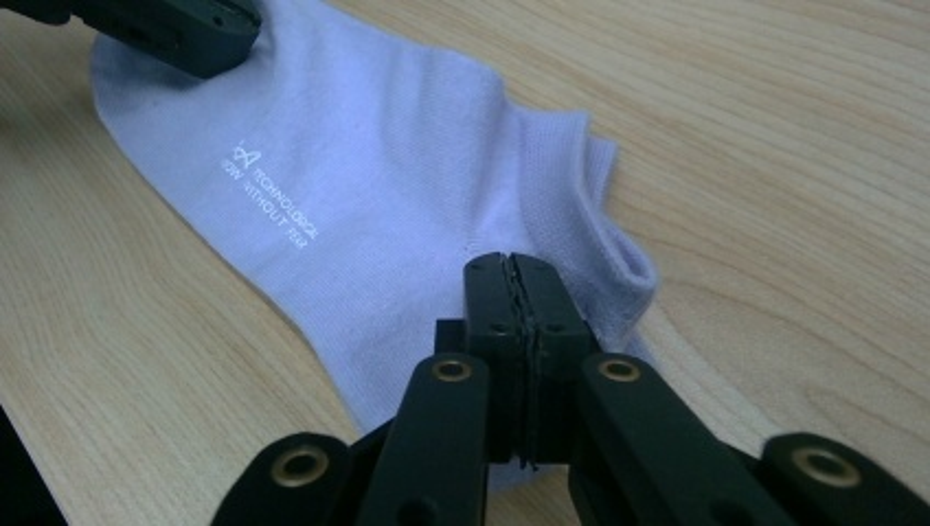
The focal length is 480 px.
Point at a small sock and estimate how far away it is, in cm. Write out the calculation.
Pixel: (349, 161)
Edges: (257, 283), (498, 76)
Span in pixels = sqrt((498 - 257)^2 + (283 - 76)^2) = 318 px
Real span ≈ 7.6 cm
Distance from the camera = focal length * real span / span in pixels = 480 * 7.6 / 318 = 11.5 cm
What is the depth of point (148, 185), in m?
0.148
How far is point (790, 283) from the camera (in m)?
0.111
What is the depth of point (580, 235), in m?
0.092
